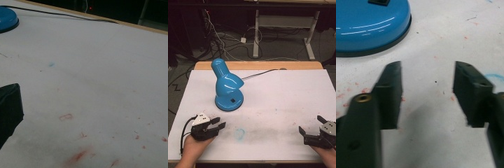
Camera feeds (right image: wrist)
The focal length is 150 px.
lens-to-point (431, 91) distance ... 140 millimeters
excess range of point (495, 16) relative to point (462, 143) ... 130 millimeters
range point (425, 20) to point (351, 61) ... 115 millimeters
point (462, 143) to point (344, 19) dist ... 152 millimeters
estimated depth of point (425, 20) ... 207 millimeters
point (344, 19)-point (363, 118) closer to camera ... point (363, 118)
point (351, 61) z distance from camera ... 147 millimeters
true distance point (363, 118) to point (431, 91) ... 85 millimeters
